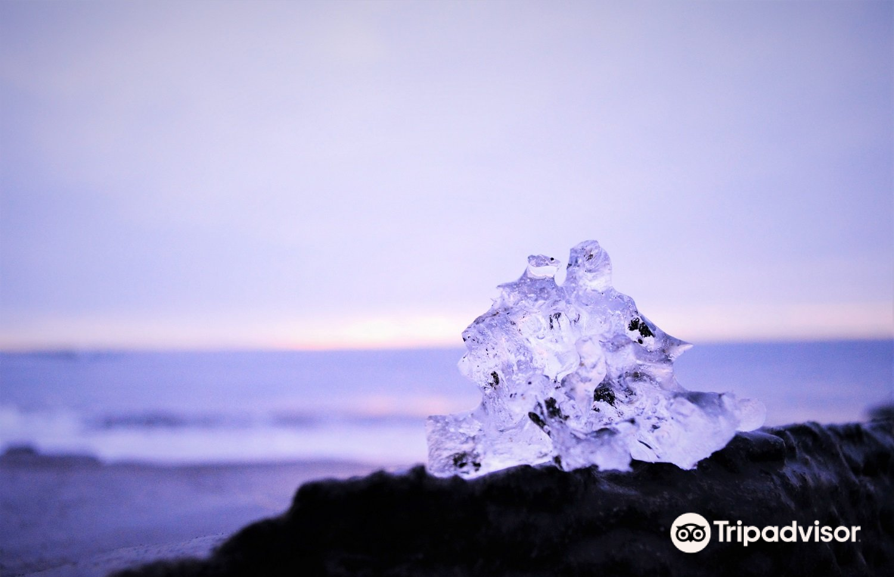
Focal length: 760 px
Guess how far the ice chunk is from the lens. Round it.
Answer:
Around 35 cm
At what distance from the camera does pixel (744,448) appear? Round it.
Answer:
Around 37 cm
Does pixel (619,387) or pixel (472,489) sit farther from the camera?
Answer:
Pixel (619,387)
